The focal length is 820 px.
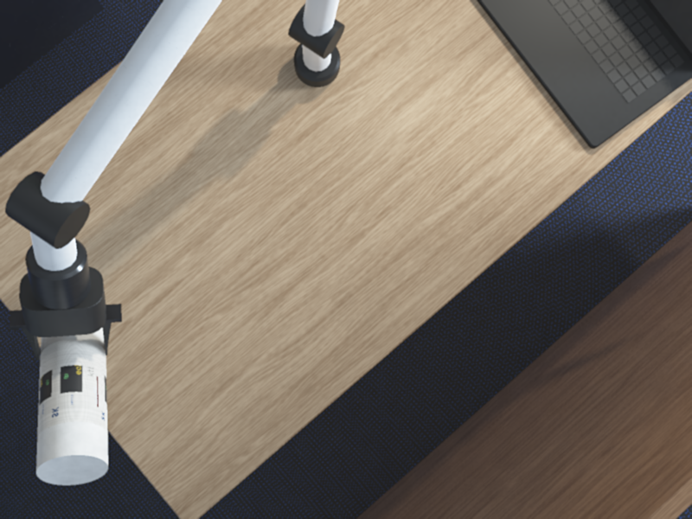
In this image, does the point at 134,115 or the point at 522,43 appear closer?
the point at 134,115

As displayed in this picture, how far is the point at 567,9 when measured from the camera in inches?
49.77

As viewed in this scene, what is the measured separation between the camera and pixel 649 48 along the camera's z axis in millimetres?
1261

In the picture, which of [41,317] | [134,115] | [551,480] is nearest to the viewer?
[134,115]

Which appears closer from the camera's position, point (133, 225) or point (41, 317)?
point (41, 317)

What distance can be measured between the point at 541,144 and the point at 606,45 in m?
0.18

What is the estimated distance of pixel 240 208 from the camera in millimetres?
1229

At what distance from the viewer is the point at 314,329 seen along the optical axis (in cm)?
121.2

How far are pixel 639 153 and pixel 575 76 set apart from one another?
91.6 cm

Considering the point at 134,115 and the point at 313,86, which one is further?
the point at 313,86

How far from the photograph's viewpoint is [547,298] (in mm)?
2033

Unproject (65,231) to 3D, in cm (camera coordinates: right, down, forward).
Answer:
(-27.1, -2.7, 78.9)

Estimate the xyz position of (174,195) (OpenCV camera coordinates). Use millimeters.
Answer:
(-258, -95, 1228)

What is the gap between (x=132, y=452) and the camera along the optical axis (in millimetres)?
1185

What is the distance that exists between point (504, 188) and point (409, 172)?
0.481 ft

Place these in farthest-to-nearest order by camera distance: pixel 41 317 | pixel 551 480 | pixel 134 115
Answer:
pixel 551 480 > pixel 41 317 > pixel 134 115

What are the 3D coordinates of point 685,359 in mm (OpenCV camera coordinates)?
(502, 148, 1210)

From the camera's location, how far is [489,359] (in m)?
2.01

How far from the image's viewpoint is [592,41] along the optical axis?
1259mm

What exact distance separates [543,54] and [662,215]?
3.181ft

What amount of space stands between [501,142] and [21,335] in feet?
4.31

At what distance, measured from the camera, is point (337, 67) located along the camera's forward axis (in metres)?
1.22

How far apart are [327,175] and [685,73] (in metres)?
0.57
